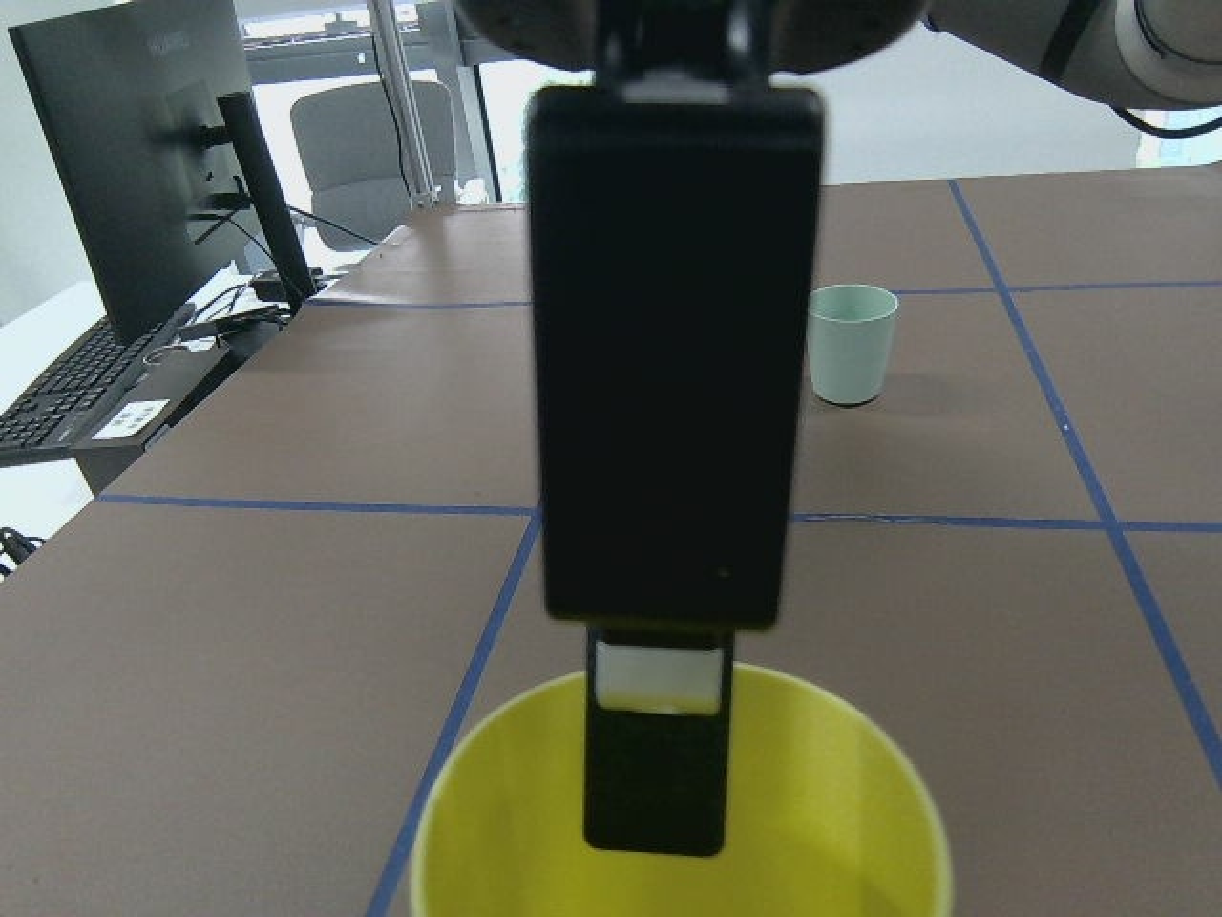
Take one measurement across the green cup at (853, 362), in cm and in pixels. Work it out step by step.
Physical size ≈ 10.4 cm
Endpoints: (853, 285), (853, 405)
Size in the image = 405 - 285 = 120 px
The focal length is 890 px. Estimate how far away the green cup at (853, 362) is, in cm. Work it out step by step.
Depth = focal length * physical size / size in the image = 890 * 10.4 / 120 = 77.1 cm
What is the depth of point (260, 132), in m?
1.088
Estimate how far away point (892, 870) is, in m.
0.137
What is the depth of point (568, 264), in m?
0.087
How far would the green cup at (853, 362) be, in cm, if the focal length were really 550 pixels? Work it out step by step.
Depth = focal length * physical size / size in the image = 550 * 10.4 / 120 = 47.7 cm
